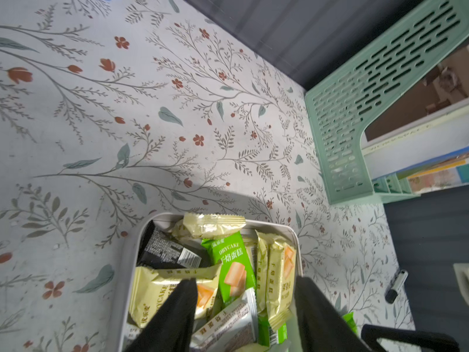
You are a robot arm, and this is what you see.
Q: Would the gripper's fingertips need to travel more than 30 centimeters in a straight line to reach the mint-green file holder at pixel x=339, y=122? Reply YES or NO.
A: YES.
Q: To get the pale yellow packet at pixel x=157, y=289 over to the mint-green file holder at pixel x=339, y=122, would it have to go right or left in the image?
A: Right.
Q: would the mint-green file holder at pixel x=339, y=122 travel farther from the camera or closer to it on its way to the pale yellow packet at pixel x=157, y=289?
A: Closer.
